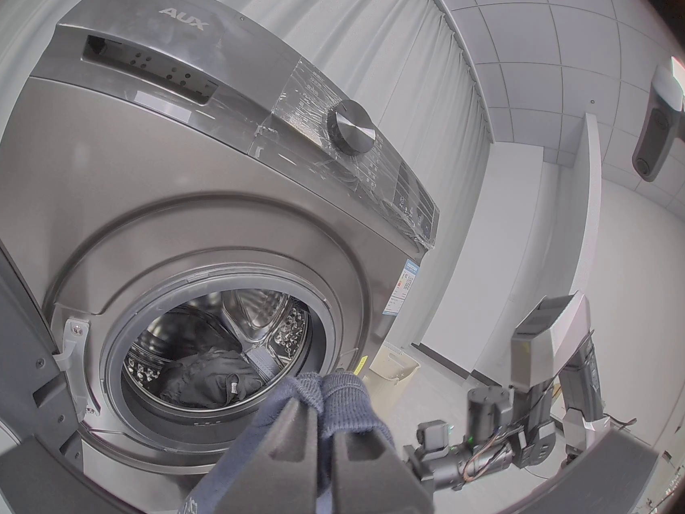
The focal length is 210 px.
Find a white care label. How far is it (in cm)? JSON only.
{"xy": [409, 272], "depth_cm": 37.8}
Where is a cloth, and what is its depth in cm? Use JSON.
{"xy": [210, 380], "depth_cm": 37.0}
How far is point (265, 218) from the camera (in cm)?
19.6
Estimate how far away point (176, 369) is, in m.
0.39
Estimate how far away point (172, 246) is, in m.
0.16
